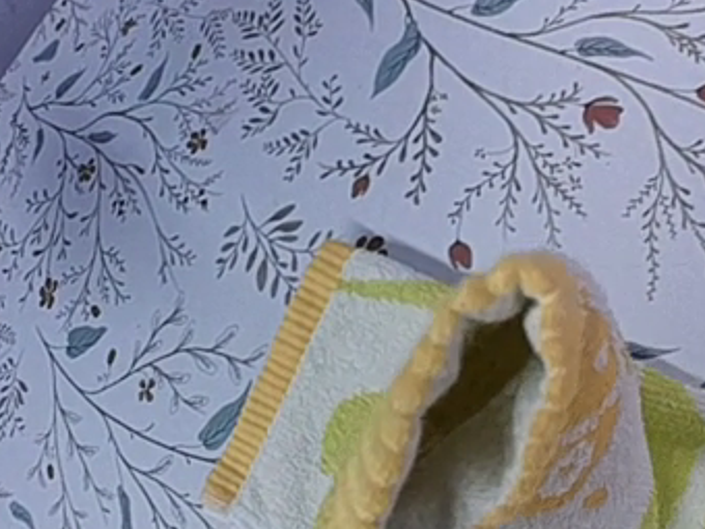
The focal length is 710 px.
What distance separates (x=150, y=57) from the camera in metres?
0.403

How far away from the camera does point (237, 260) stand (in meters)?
0.312

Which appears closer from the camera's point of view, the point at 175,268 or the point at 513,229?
the point at 513,229

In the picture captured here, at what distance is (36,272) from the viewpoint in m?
0.392

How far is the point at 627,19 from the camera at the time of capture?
0.823 feet

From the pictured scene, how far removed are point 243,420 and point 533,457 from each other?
0.185 meters

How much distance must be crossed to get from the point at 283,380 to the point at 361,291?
46 millimetres

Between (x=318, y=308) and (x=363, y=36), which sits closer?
(x=318, y=308)

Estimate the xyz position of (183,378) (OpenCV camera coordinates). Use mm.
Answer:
(-75, 51, 305)

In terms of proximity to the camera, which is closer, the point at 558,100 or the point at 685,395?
the point at 685,395

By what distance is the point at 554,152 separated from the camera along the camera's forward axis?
9.84 inches

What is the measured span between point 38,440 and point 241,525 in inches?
6.03

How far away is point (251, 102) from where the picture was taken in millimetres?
340

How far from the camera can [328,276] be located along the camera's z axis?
0.266m

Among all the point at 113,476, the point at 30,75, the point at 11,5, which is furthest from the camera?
the point at 11,5

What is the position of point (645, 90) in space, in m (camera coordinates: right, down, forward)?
(0.108, -0.063, 0.239)

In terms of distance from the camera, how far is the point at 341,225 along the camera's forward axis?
0.946 feet

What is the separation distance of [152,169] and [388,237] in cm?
15.6

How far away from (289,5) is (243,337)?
0.176m

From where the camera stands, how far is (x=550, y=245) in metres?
0.240

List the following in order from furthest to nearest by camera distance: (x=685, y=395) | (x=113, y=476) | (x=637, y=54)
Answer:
(x=113, y=476)
(x=637, y=54)
(x=685, y=395)

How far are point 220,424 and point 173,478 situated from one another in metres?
0.035

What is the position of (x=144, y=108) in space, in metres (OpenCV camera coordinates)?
(-0.119, -0.089, 0.387)
